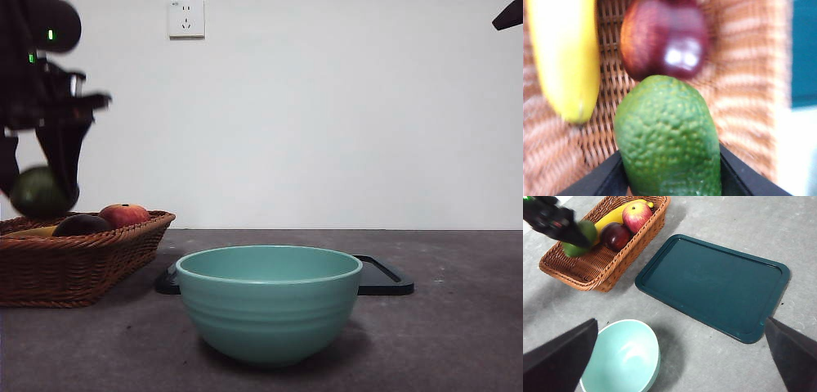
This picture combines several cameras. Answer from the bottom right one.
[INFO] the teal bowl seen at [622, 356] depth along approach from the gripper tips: 197 mm
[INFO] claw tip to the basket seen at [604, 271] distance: 335 mm
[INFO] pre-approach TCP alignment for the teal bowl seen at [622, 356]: left 98 mm; down 199 mm
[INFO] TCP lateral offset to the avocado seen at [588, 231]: left 193 mm
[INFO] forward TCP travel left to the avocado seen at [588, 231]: 372 mm
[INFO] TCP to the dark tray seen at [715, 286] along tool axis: 275 mm
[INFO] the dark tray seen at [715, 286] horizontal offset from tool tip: right 62 mm
